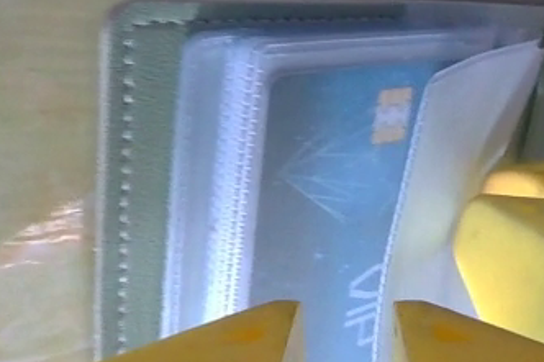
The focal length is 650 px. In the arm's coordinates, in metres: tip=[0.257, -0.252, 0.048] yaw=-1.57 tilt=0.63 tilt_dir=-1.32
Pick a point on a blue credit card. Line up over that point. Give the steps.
Blue credit card: pixel (341, 120)
Going straight down, the gripper lands at: (271, 220)
Error right in the image ~ 0.014 m
Error up in the image ~ 0.016 m
Image right, in the arm's axes = (cos(yaw), sin(yaw)) = (cos(-1.57), sin(-1.57)) = (0.001, -1.000)
Image up, in the arm's axes = (-sin(yaw), cos(yaw)) = (1.000, 0.001)
Move = error right * image right + error up * image up = 0.014 * (0.001, -1.000) + 0.016 * (1.000, 0.001) = (0.016, -0.014) m
Target = tip + move = (0.257, -0.252) + (0.016, -0.014) = (0.273, -0.266) m
Length of the move = sqrt(0.016**2 + (-0.014)**2) = 0.021 m
Already lined up (within 0.02 m)? 0.021 >= 0.02, so no
